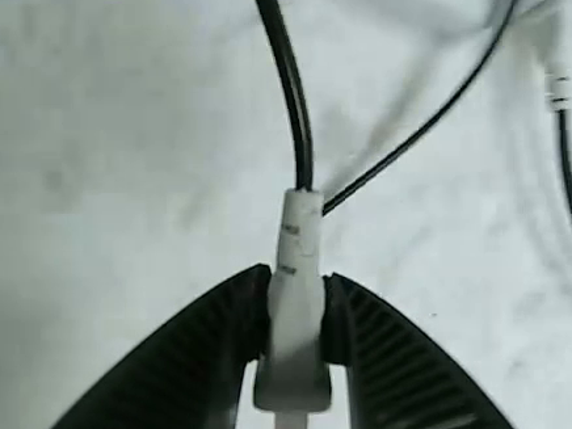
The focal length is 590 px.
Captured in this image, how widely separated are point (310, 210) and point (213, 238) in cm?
8.5

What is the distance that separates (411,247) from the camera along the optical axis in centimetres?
21.7

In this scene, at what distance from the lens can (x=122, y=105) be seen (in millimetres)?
209

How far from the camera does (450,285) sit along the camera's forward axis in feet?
0.715

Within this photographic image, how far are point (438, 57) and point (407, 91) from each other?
18mm

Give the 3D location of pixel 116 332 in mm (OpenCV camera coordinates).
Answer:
(-58, 40, 206)

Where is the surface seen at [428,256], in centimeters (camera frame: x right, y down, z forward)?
(5.2, 1.5, 21.8)

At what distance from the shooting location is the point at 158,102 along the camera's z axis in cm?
21.0

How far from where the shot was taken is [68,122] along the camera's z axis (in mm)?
207

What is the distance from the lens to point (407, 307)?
216mm

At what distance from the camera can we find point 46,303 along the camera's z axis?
0.669ft

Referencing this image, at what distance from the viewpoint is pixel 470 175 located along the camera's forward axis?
220mm

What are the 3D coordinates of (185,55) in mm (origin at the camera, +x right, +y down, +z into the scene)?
(-35, -56, 211)

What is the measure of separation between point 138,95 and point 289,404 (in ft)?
0.423

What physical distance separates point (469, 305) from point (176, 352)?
0.142 m

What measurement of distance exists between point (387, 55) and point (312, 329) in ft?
0.420

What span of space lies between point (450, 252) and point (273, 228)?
66 millimetres

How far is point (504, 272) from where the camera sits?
0.722 ft
